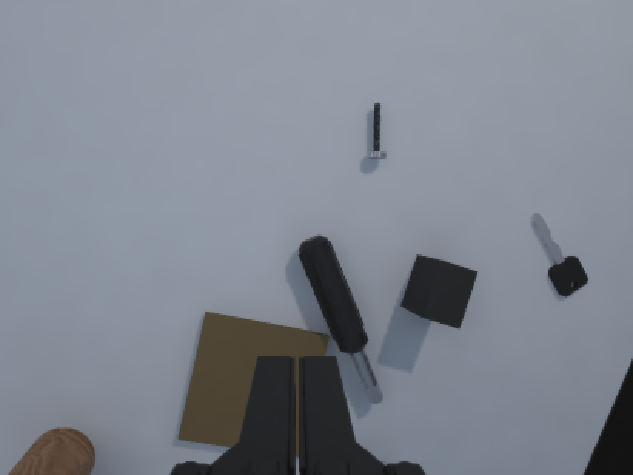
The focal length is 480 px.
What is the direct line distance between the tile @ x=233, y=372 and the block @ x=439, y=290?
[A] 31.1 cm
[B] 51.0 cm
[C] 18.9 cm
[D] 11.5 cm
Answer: [D] 11.5 cm
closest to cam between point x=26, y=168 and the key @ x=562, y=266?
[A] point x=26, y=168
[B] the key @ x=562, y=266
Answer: [A] point x=26, y=168
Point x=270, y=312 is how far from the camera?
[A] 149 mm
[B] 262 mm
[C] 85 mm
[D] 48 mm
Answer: [B] 262 mm
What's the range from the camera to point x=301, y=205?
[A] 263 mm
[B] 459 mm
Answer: [A] 263 mm
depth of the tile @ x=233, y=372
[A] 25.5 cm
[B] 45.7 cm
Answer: [A] 25.5 cm
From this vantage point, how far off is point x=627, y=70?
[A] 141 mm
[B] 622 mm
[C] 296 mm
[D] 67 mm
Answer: [C] 296 mm
